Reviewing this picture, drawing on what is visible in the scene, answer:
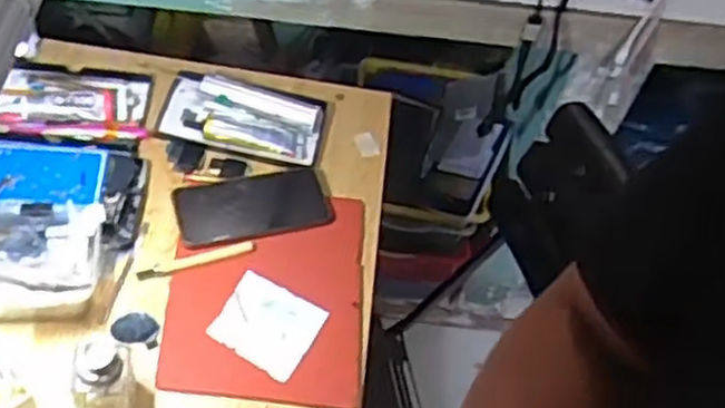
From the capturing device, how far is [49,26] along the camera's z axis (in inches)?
49.95

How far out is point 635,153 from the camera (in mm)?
1365

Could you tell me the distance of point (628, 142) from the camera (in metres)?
1.366

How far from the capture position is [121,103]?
950mm

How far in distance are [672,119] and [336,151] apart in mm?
695

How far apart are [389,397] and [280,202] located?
31.4cm

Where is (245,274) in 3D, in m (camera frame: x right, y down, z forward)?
(-0.121, 0.073, 0.872)

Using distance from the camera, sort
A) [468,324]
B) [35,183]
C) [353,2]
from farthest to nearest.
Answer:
[468,324]
[353,2]
[35,183]

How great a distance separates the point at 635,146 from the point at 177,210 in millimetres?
765

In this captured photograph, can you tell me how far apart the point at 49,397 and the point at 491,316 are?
98.3 cm

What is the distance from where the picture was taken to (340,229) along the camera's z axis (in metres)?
0.927

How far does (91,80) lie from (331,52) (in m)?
0.616

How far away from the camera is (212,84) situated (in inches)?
39.32

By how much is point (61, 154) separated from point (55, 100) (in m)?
0.072

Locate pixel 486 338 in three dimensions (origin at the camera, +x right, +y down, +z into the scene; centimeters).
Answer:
(22.3, 24.8, 162.3)

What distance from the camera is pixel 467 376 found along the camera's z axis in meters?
1.614

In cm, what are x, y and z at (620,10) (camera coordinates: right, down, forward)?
(29.0, -22.0, 102.4)

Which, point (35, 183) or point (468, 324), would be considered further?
point (468, 324)

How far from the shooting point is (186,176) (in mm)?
942

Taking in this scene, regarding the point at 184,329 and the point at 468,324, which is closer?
the point at 184,329

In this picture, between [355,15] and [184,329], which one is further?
[355,15]

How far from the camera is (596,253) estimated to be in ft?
2.814

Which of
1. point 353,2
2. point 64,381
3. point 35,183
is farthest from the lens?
point 353,2
